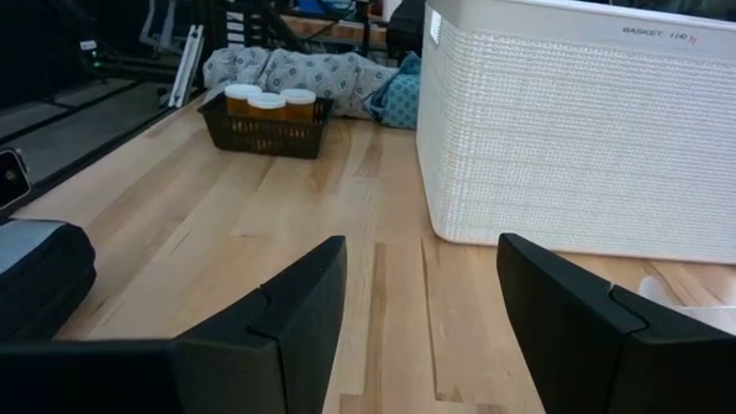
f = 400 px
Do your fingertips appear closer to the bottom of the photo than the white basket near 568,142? Yes.
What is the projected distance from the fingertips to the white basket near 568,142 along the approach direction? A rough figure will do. 23 centimeters.
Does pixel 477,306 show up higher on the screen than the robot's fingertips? No.
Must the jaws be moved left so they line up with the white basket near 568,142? No.
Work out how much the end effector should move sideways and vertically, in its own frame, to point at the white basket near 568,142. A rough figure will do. Right 13 centimeters, down 2 centimeters.
